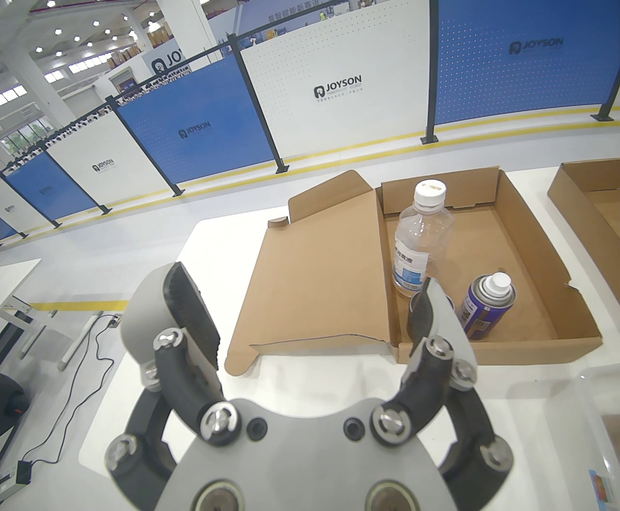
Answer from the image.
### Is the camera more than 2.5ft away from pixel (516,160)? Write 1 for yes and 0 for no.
1

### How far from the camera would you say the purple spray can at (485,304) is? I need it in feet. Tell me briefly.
0.8ft.

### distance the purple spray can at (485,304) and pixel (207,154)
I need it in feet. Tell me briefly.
Estimated: 9.5ft.

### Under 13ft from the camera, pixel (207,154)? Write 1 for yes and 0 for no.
1

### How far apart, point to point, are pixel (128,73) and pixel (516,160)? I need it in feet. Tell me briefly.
Just about 14.1ft.

